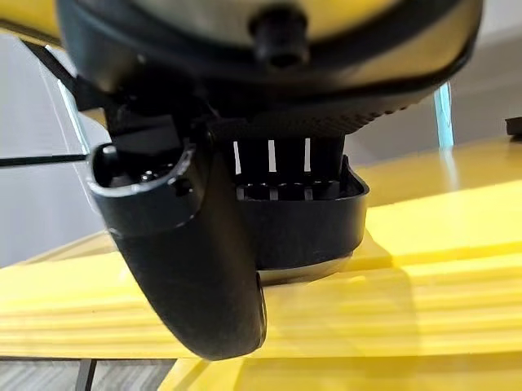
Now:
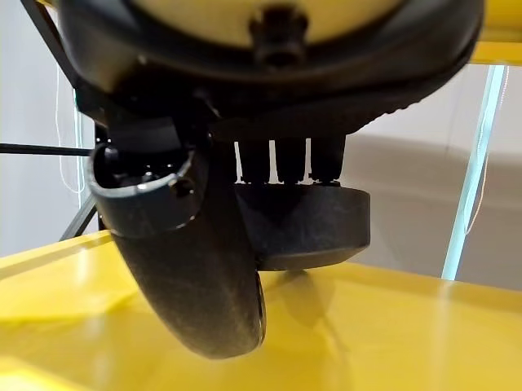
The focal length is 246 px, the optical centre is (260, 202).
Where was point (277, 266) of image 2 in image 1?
on the gripper
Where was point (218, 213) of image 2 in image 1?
on the gripper
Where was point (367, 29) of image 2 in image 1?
on the gripper
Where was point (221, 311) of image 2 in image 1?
on the gripper
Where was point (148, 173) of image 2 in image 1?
on the gripper
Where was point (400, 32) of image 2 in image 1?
on the gripper
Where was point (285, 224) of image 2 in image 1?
moved
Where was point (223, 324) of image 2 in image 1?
on the gripper
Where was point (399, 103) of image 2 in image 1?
on the gripper
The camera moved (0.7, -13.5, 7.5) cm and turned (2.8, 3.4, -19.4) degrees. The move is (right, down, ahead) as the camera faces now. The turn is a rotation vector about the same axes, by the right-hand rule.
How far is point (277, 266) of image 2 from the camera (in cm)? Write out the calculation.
Same point in image 1: it moves with the camera, so can't triangulate
Depth ~ 9.3 cm
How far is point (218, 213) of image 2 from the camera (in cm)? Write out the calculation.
Same point in image 1: it moves with the camera, so can't triangulate
Depth ~ 6.6 cm
